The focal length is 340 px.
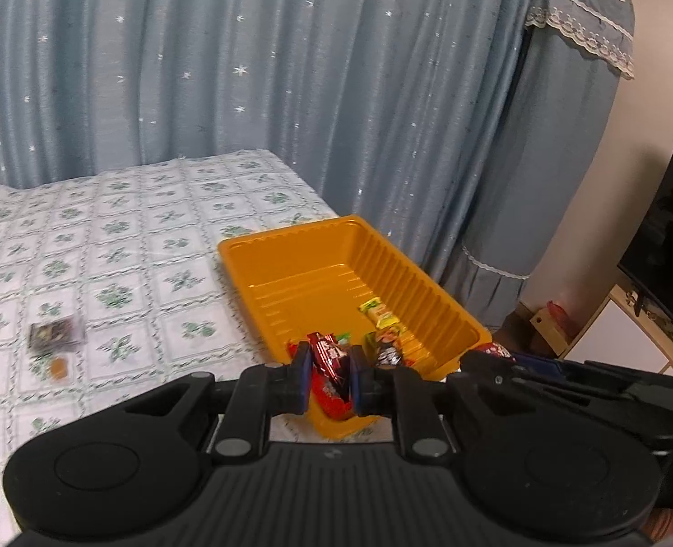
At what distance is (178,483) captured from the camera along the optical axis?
0.152ft

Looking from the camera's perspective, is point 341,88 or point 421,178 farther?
point 421,178

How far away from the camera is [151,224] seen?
0.503 m

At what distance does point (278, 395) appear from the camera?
0.318ft

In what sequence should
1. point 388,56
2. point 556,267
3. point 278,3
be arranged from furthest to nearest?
point 556,267, point 388,56, point 278,3

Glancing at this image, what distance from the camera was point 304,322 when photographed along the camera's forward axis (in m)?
0.403

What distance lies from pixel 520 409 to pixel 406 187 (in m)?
1.328

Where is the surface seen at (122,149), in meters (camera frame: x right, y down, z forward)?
(-0.500, -0.290, 0.640)

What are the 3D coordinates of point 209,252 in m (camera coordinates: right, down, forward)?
(-0.186, -0.031, 0.471)

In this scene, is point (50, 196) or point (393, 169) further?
point (393, 169)

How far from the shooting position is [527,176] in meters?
1.034

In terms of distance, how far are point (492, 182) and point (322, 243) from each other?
0.996 meters

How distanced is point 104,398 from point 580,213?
163.9cm

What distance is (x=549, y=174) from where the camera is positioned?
3.320 ft

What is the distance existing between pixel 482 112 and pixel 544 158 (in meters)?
0.310

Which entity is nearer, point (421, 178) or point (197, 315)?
point (197, 315)

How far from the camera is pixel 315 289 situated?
1.479 feet

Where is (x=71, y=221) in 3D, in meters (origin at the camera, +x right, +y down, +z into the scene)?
(-0.481, -0.092, 0.469)

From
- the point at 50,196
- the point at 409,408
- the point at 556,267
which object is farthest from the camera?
the point at 556,267

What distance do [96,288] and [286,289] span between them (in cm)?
26.6

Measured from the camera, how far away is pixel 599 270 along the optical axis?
1186mm

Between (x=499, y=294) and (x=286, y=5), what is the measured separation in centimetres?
135.2

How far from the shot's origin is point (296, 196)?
2.088ft
